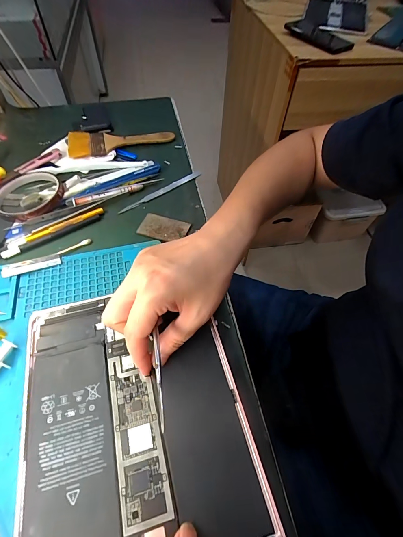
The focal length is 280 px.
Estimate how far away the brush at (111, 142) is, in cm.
44.1
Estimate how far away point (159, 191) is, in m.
0.384
